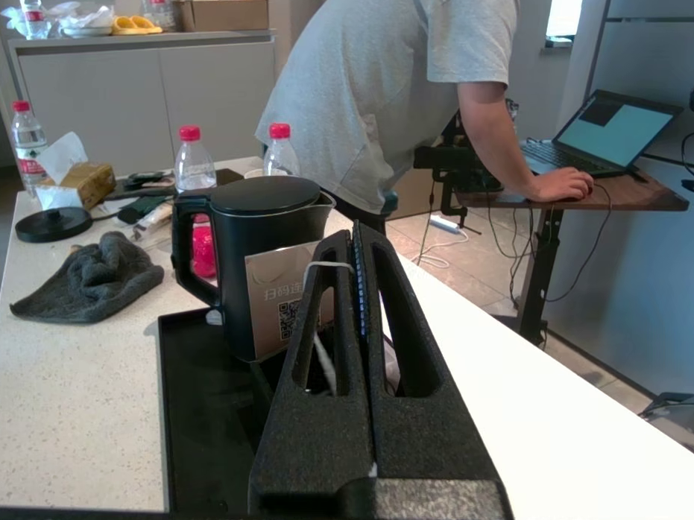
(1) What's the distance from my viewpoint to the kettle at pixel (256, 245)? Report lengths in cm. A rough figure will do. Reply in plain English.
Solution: From where the picture was taken, the kettle at pixel (256, 245) is about 48 centimetres away.
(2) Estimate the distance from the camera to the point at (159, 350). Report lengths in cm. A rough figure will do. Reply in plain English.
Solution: The camera is separated from the point at (159, 350) by 58 centimetres.
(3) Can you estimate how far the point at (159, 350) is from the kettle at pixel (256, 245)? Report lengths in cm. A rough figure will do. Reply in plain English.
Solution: The 3D distance between the kettle at pixel (256, 245) and the point at (159, 350) comes to 22 centimetres.
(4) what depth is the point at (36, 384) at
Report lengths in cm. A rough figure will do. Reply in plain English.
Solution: The distance between the lens and the point at (36, 384) is 52 centimetres.
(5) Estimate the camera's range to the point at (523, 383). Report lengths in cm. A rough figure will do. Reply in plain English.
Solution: The distance between the camera and the point at (523, 383) comes out to 53 centimetres.
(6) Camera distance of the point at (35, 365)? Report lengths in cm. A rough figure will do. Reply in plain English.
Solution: The estimated depth of the point at (35, 365) from the camera is 55 centimetres.
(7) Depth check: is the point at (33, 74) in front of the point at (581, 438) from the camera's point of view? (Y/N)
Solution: N
